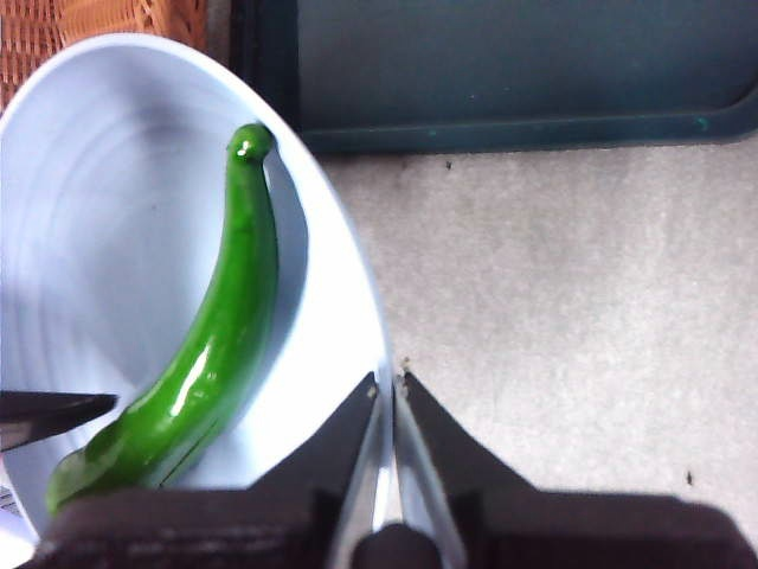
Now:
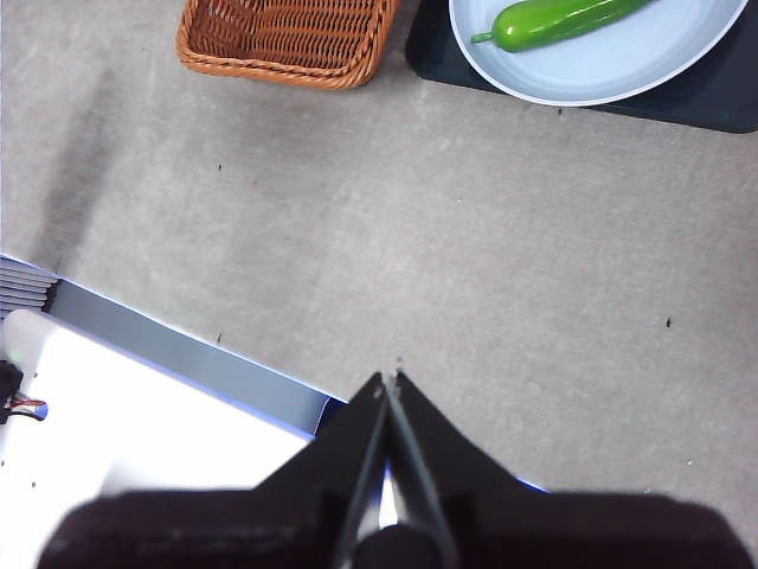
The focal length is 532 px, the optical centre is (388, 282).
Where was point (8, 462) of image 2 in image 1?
out of view
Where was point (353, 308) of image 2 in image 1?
hidden
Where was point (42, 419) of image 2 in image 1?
out of view
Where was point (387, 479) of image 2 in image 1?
moved
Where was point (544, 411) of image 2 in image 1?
out of view
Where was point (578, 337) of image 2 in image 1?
hidden
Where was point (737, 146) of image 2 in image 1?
[737, 165]
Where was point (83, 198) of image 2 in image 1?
out of view
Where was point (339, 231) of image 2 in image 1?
hidden
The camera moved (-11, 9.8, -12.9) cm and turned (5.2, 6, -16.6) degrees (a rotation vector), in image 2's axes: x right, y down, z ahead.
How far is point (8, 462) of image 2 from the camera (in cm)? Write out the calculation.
In image 1: out of view, so can't triangulate
Depth by eye: about 53.5 cm
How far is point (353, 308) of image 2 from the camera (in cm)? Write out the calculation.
In image 1: hidden, so can't triangulate
Depth by eye: about 42.0 cm
